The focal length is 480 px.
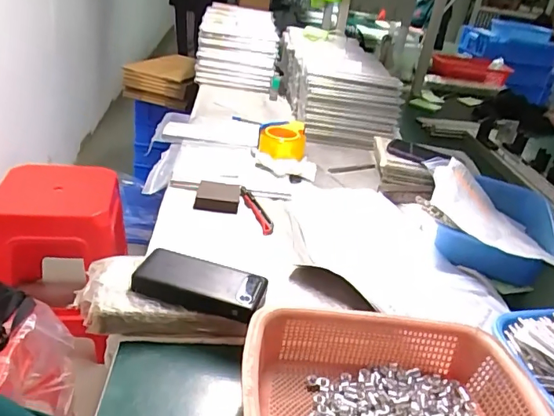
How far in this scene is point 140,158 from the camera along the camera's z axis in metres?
2.06

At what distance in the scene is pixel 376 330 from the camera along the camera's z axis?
0.55 m

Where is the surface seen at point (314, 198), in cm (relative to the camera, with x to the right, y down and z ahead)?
(7.6, -1.8, 97.9)

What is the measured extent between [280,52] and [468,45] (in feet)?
4.52

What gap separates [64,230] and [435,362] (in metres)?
0.98

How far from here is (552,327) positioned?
58.7 centimetres

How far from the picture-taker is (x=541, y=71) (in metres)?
2.43

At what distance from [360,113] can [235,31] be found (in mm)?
478

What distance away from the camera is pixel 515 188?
0.99 metres

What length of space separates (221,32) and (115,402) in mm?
1133

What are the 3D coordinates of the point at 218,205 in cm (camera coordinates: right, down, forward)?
(-10.1, -0.5, 83.0)

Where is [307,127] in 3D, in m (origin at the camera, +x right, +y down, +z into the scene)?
(0.077, -0.200, 1.195)

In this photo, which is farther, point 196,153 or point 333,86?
point 333,86

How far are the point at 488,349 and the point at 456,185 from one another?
38.3 centimetres

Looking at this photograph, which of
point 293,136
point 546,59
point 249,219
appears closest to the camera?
point 249,219

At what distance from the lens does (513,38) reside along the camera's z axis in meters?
2.31

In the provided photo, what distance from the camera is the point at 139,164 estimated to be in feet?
6.84

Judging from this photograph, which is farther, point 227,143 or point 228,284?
point 227,143

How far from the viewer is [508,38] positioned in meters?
2.33

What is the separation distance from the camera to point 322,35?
153.7cm

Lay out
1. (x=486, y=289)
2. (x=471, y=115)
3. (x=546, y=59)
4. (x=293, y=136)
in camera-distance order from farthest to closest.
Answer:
1. (x=546, y=59)
2. (x=471, y=115)
3. (x=293, y=136)
4. (x=486, y=289)

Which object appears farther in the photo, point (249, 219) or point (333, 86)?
point (333, 86)

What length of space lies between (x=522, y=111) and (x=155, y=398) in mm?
1468
